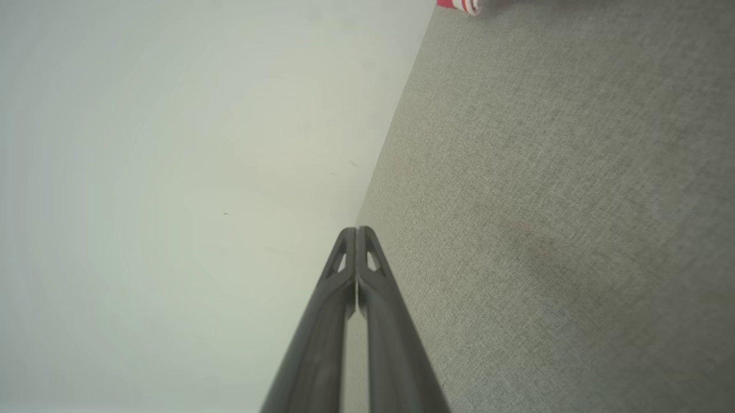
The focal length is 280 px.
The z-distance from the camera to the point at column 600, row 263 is 12 centimetres.
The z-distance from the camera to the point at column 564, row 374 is 13 centimetres.
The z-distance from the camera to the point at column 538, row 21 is 19 centimetres.
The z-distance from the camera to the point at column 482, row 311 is 18 centimetres.
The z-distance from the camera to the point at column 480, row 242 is 19 centimetres.
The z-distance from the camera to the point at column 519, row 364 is 15 centimetres.
